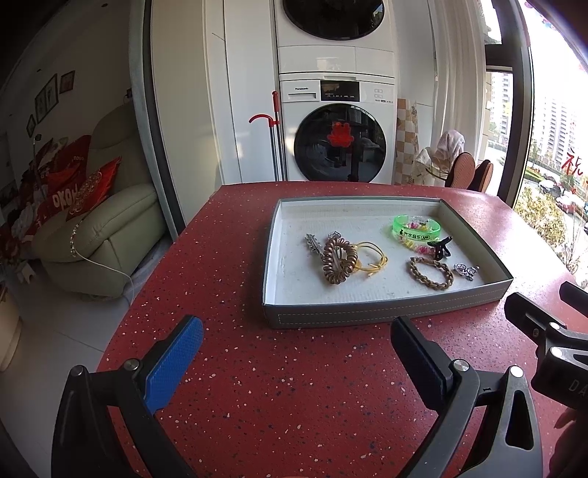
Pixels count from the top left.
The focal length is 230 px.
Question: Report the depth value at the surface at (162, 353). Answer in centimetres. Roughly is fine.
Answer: 7

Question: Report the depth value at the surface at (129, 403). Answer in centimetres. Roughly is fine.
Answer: 4

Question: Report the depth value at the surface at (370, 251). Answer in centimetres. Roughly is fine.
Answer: 28

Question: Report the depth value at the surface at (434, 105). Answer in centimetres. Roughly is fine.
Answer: 96

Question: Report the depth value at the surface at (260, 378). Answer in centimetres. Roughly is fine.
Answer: 17

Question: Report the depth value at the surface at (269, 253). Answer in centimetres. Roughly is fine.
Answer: 25

